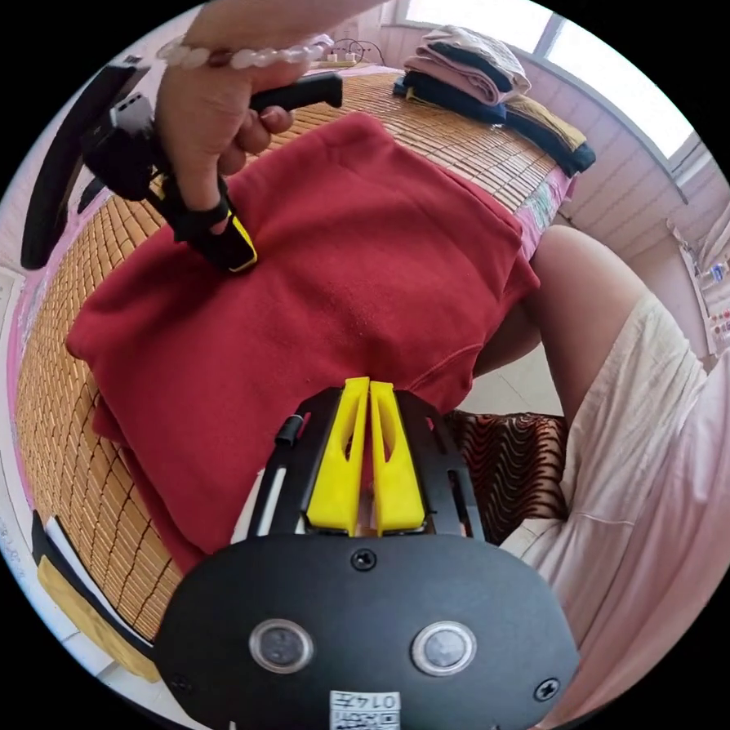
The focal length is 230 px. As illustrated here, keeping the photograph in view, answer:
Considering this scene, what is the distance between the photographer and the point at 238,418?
0.148 metres

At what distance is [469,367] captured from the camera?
19.3 centimetres

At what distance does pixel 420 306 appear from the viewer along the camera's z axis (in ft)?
0.593

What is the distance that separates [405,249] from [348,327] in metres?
0.088

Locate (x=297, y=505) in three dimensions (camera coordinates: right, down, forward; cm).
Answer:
(-2.1, 4.2, 6.0)

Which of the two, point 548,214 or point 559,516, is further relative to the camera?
point 548,214

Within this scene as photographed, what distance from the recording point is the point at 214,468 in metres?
0.133

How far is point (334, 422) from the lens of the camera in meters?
0.092

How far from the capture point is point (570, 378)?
8.69 inches

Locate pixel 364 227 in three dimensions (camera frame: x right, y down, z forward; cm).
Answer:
(-0.1, -12.2, 18.4)

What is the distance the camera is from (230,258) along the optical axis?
0.154m

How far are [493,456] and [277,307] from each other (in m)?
0.320

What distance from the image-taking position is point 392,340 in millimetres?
174

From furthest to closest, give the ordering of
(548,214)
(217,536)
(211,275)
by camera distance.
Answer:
(548,214)
(211,275)
(217,536)

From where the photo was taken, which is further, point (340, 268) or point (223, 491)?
point (340, 268)

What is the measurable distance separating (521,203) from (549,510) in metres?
0.432

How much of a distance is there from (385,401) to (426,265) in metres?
0.140

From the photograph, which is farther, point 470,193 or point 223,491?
point 470,193

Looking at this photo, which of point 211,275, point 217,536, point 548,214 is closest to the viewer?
point 217,536

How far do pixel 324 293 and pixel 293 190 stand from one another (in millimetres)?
116

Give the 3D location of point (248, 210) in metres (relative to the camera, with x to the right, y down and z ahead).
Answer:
(-0.108, -0.145, 0.171)

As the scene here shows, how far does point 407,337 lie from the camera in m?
0.175

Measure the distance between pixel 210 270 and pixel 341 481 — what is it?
0.203m
